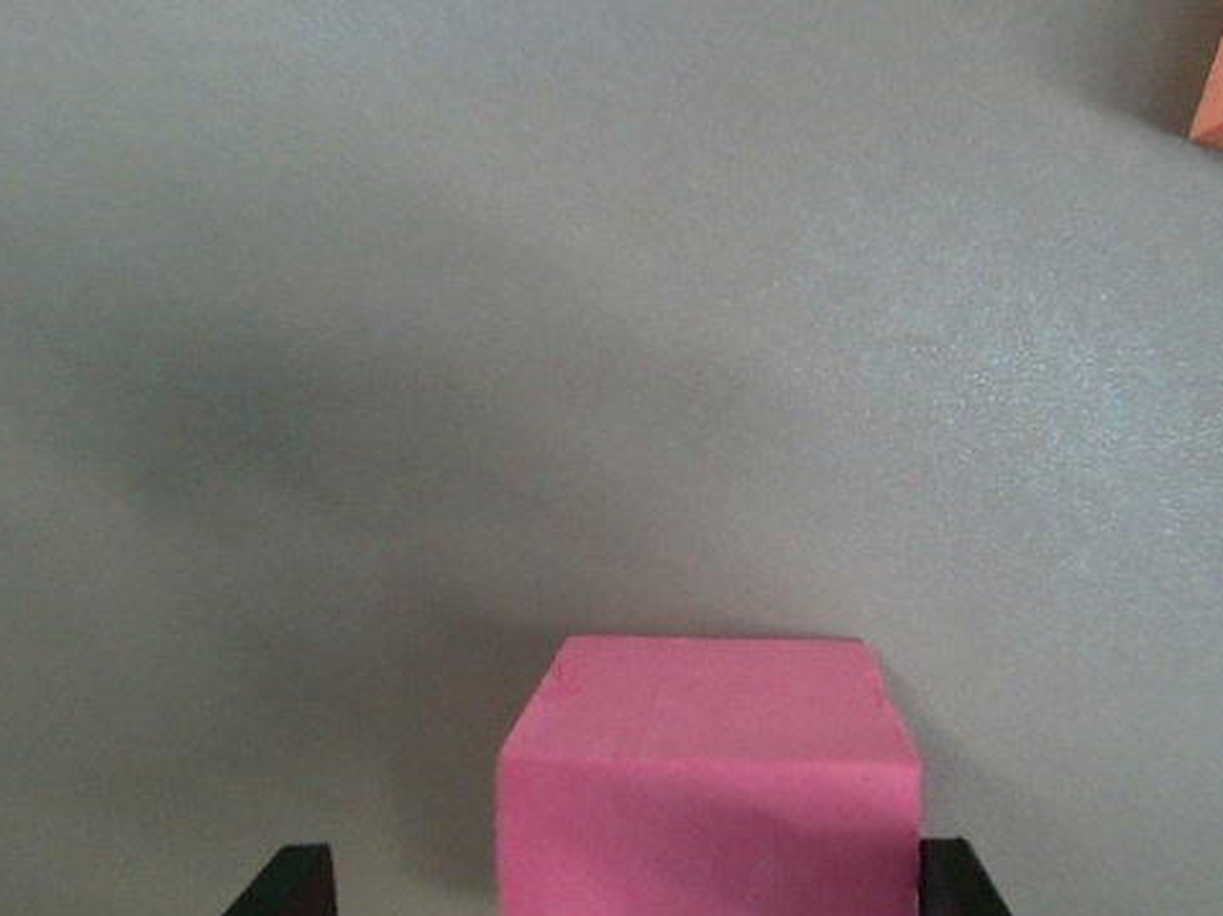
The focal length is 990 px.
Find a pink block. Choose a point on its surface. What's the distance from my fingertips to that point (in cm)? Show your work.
Where the fingertips would meet: at (629, 855), depth ≈ 16.4 cm
Pink block: at (707, 822), depth ≈ 13.1 cm
Forward = object depth − fingertip depth = 13.1 − 16.4 = -3.3 cm
Right of the fingertips ≈ 1.3 cm
Down from the fingertips ≈ -1.6 cm
Straight-line distance = √(forward² + right² + down²) = √((-3.3)² + 1.3² + (-1.6)²) = 3.9 cm
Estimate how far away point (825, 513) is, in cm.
19.0
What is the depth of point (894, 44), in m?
0.18
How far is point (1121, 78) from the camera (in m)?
0.18
